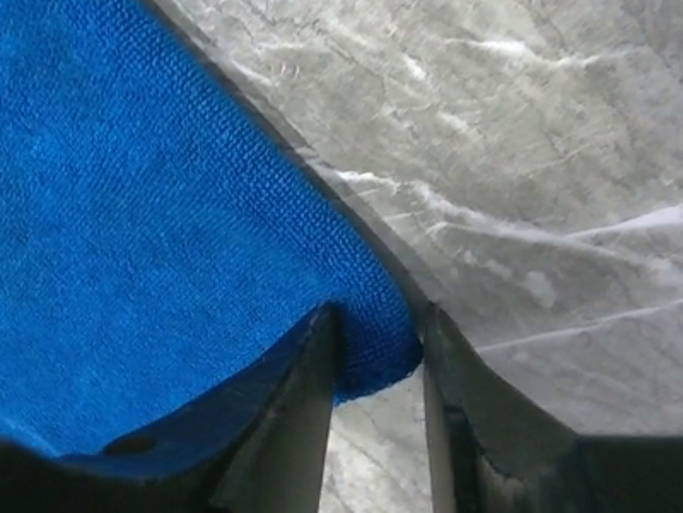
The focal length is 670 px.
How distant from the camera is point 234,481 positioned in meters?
0.066

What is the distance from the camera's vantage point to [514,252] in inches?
5.28

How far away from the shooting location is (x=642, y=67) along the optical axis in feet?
0.353

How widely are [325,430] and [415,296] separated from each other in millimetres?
36

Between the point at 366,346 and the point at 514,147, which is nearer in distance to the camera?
the point at 514,147

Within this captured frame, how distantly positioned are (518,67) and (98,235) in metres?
0.106

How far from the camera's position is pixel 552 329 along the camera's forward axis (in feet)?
0.461

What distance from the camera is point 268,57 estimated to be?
0.130 meters

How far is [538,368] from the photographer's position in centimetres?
14.7

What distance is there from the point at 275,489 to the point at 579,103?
81 millimetres

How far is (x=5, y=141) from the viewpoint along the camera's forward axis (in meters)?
0.159

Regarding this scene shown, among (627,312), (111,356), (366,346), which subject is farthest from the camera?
(111,356)

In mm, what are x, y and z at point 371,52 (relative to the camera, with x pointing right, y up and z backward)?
(6, 38, -123)

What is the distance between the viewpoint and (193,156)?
0.144 m

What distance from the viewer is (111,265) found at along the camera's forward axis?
169 mm

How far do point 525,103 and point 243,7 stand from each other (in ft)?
0.183

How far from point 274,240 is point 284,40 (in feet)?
0.141

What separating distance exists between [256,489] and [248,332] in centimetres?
9.4

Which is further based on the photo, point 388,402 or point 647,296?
point 388,402

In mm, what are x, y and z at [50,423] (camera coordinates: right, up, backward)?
(-87, -50, -211)

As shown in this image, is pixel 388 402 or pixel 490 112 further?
pixel 388 402

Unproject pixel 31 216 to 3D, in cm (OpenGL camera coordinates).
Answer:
(-7.5, 1.0, -16.9)

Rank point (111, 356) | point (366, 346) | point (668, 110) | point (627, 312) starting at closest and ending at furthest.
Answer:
point (668, 110) → point (627, 312) → point (366, 346) → point (111, 356)
